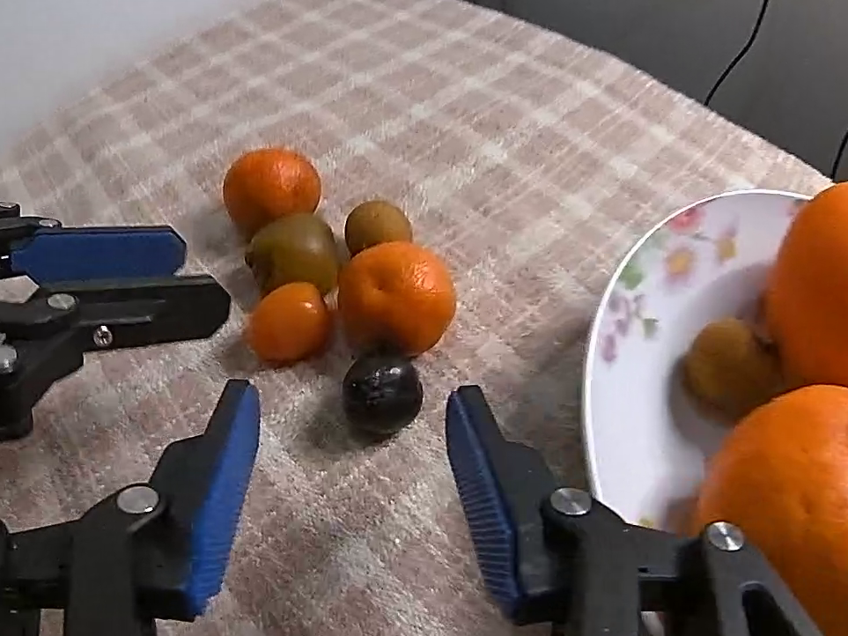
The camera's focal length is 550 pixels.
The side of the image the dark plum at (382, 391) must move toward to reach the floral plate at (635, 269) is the right.
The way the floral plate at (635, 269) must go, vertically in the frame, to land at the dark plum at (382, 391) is down.
